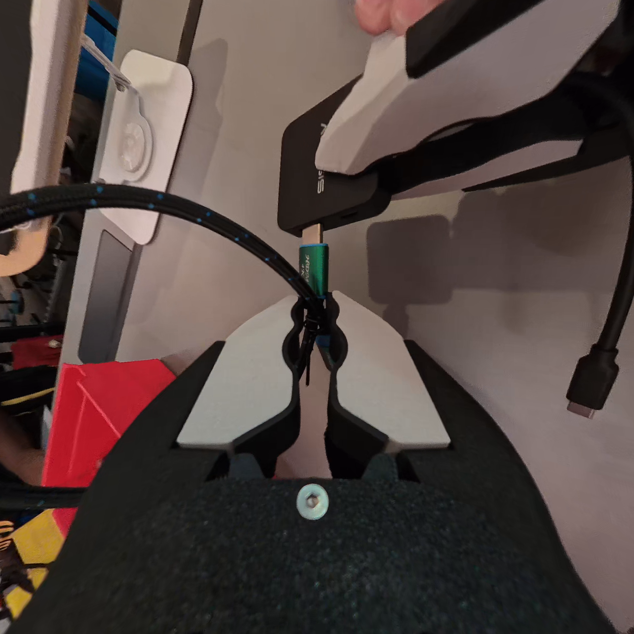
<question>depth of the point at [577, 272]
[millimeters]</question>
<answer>165 mm</answer>
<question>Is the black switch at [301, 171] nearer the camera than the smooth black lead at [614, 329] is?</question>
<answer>no</answer>
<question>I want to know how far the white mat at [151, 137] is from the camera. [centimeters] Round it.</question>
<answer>35 cm</answer>
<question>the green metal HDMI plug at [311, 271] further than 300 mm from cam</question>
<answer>no</answer>
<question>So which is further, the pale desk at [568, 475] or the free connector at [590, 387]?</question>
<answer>the pale desk</answer>
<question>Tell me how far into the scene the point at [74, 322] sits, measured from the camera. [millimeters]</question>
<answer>504 mm</answer>
